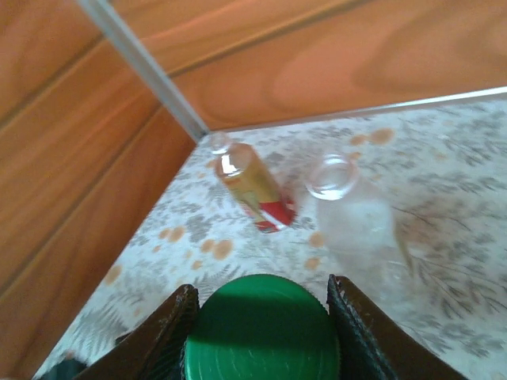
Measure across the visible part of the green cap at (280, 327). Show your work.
True span ≈ 3.8 cm
Opposite edges: (194, 327), (333, 327)
Apparent span = 333 - 194 = 139 px
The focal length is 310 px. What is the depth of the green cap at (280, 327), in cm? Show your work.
Distance from the camera = focal length * true span / apparent span = 310 * 3.8 / 139 = 8.5 cm
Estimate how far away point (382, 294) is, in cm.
35.0
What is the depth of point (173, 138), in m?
0.885
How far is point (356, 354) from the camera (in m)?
0.073
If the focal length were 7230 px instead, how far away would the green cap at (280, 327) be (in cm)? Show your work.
Distance from the camera = focal length * true span / apparent span = 7230 * 3.8 / 139 = 197.7 cm
